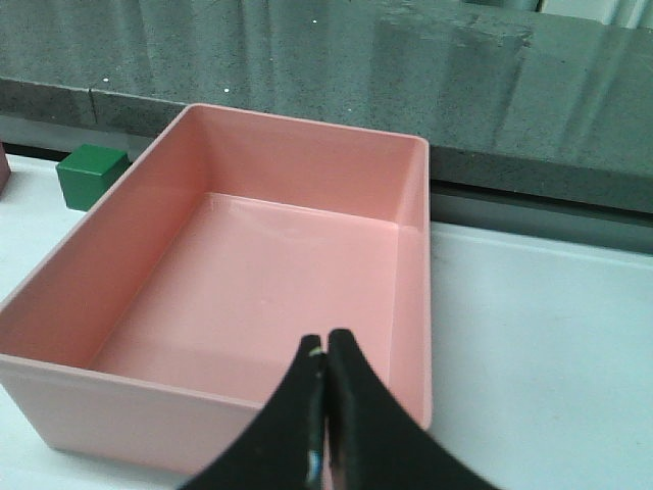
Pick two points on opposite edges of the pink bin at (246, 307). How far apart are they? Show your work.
Physical size ≈ 25.4 cm
Edge pixels: (13, 291), (430, 287)
Size in pixels = √((430 - 13)² + (291 - 287)²) = 417 px
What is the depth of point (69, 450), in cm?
31.8
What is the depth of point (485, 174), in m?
0.503
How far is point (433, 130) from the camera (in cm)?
52.1
